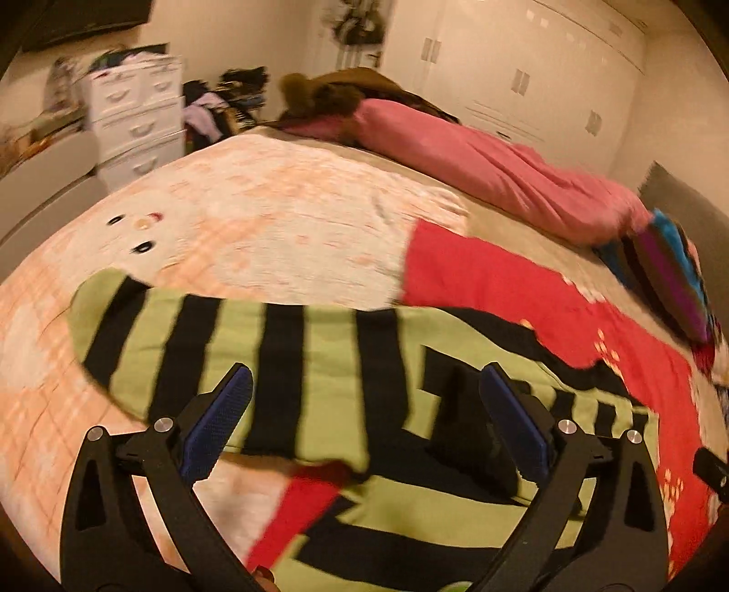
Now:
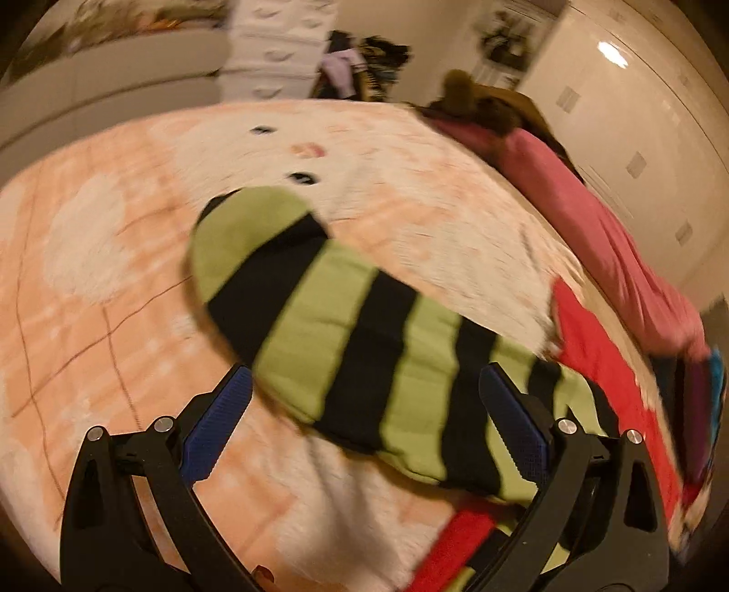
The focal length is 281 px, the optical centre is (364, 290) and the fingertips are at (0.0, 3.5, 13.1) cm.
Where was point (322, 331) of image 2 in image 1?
[144, 356]
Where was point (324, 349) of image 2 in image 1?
[147, 367]
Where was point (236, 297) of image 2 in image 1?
[96, 353]
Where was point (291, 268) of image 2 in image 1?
[126, 321]
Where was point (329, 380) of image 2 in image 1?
[152, 388]
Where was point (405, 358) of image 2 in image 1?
[210, 356]
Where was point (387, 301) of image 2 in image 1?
[195, 317]
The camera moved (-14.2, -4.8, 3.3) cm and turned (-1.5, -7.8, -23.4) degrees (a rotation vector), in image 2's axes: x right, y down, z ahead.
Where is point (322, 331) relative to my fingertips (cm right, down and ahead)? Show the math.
Match in image 1: (144, 356)
Lens distortion: too large to triangulate
Depth by eye ≈ 17.6 cm
Right of the camera = (x - centre x) * depth / focal length = (322 - 364) * 17.6 / 281 = -2.6 cm
Down from the camera = (y - centre y) * depth / focal length = (331 - 290) * 17.6 / 281 = 2.6 cm
From the fingertips = (right, down, depth) - fingertips = (-2.6, 2.6, 17.6) - (0.0, 3.5, 13.1) = (-2.6, -0.9, 4.5) cm
If I closed now, would that point be between the fingertips? no
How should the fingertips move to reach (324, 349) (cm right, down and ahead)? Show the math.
Match in image 1: (147, 367)
Lens distortion: too large to triangulate
Depth by eye ≈ 17.0 cm
Right of the camera = (x - centre x) * depth / focal length = (324 - 364) * 17.0 / 281 = -2.4 cm
Down from the camera = (y - centre y) * depth / focal length = (349 - 290) * 17.0 / 281 = 3.6 cm
From the fingertips = (right, down, depth) - fingertips = (-2.4, 3.6, 17.0) - (0.0, 3.5, 13.1) = (-2.4, 0.1, 3.9) cm
If I closed now, would that point be between the fingertips? no
